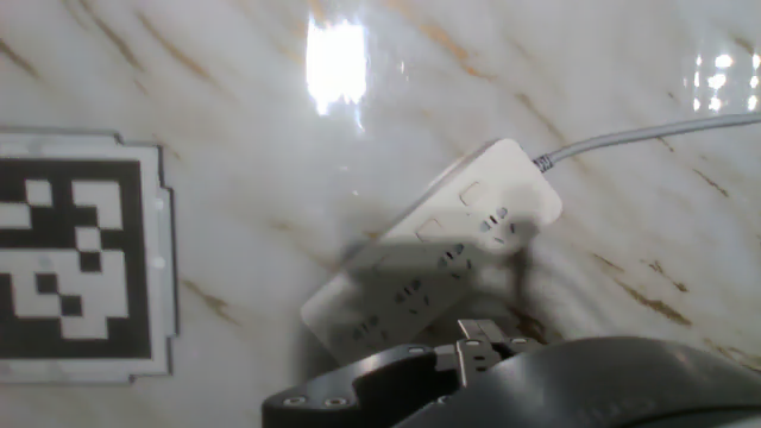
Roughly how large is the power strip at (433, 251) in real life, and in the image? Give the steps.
Real size ~ 20.8 cm
Opposite edges: (323, 343), (535, 167)
Size in pixels = sqrt((535 - 323)**2 + (343 - 167)**2) = 276 px
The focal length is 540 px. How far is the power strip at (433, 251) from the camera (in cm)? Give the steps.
Distance from the camera = focal length * real size / size in pixels = 540 * 20.8 / 276 = 40.7 cm
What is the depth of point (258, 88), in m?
0.405
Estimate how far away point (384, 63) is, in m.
0.408
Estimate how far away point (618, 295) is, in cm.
44.6
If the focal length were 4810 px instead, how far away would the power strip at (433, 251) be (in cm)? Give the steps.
Distance from the camera = focal length * real size / size in pixels = 4810 * 20.8 / 276 = 362.5 cm
